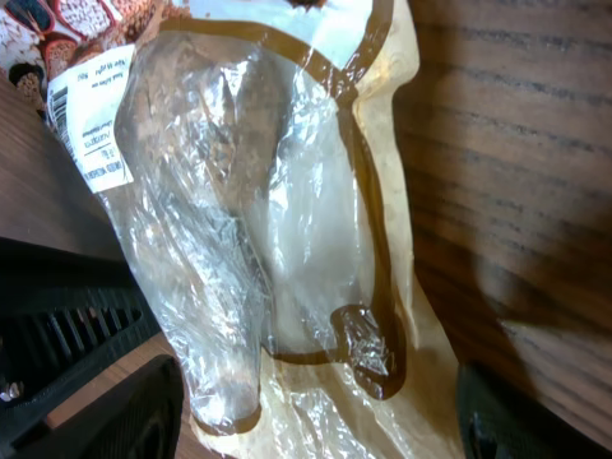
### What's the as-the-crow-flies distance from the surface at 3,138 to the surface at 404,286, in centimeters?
24 cm.

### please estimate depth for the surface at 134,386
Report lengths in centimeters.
8 cm.

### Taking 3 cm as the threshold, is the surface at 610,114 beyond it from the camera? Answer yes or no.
Yes.

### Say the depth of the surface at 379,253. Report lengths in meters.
0.10 m.

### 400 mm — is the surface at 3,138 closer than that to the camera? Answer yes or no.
Yes.

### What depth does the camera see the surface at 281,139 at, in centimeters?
10 cm.

